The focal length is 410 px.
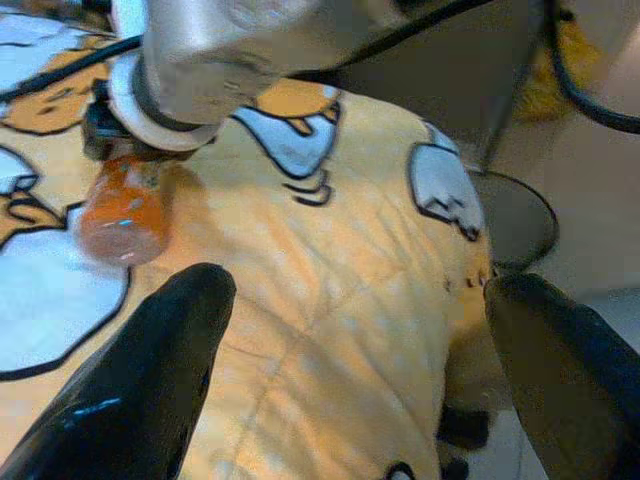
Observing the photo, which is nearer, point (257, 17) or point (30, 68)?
point (257, 17)

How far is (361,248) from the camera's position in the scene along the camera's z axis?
0.976 feet

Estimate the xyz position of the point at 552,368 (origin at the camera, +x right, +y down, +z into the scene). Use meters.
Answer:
(0.043, 0.024, 0.076)

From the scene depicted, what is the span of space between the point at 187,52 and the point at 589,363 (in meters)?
0.157

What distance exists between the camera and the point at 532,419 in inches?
3.26

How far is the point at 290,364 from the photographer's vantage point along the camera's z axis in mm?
246

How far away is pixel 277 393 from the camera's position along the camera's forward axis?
0.235 m

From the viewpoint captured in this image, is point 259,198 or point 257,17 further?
point 259,198

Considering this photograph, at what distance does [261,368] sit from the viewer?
0.241 m

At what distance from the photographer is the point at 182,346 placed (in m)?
0.071

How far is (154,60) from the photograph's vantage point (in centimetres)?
17.2

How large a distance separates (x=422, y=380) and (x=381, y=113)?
0.782ft

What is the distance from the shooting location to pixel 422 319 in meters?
0.294

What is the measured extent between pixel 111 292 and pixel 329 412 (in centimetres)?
15.6

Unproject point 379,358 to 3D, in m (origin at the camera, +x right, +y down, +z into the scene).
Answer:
(0.037, 0.076, 0.266)

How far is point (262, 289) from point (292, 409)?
0.077 m

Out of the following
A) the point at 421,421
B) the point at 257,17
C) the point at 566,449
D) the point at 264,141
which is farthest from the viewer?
the point at 264,141

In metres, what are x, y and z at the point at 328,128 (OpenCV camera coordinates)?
(0.006, -0.101, 0.359)

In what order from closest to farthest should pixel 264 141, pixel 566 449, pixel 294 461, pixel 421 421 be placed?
pixel 566 449
pixel 294 461
pixel 421 421
pixel 264 141

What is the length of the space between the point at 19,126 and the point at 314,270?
0.290m

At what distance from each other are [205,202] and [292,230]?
6.9 centimetres

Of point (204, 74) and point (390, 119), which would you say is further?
point (390, 119)

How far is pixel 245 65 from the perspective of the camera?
0.159 meters
